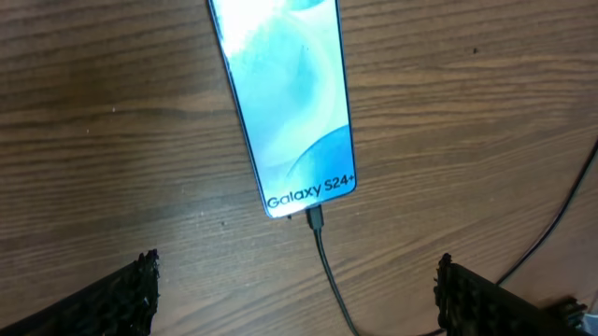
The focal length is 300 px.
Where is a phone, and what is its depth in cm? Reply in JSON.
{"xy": [278, 34], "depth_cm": 18.1}
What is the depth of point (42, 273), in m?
0.20
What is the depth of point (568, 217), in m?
0.37
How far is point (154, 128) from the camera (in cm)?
18.7
